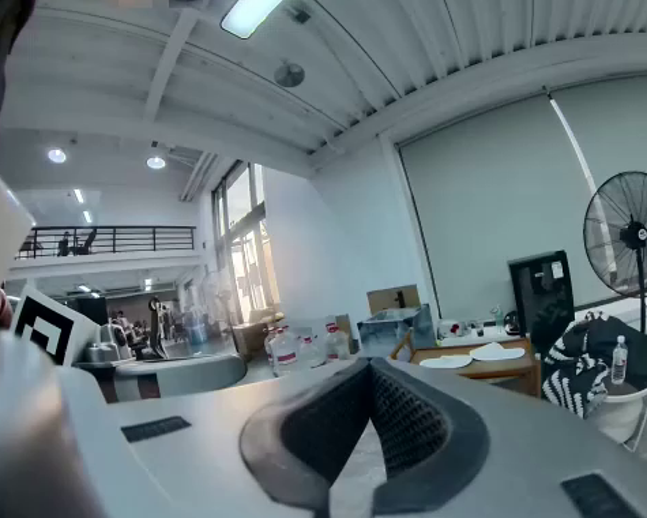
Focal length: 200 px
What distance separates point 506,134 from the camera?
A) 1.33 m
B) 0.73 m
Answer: A
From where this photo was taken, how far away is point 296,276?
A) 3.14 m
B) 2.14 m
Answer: A
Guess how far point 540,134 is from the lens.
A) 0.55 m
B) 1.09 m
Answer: B
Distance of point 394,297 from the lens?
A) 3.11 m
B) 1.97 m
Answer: B
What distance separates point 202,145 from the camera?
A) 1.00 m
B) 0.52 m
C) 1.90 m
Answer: C
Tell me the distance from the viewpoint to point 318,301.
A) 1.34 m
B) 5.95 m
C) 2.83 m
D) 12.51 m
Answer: C
